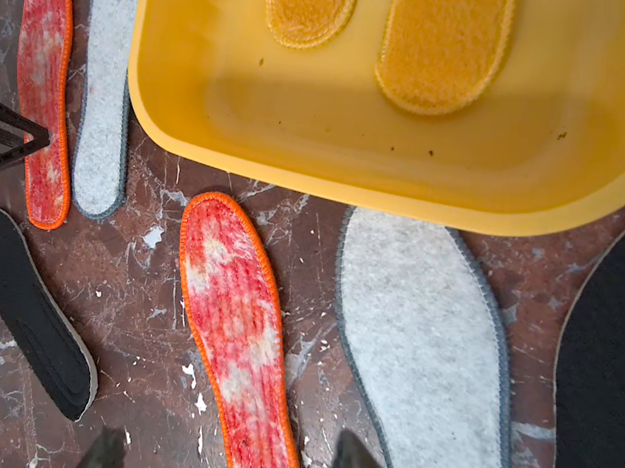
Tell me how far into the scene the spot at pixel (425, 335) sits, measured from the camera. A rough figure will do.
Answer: 10 inches
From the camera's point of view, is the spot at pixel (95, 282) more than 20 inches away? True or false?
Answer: False
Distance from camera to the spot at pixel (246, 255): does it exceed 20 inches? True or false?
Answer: False
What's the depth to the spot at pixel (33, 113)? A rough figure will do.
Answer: 13 inches
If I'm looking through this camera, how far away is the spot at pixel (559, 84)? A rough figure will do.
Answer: 9 inches
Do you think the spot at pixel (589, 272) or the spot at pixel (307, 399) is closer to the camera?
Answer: The spot at pixel (589, 272)
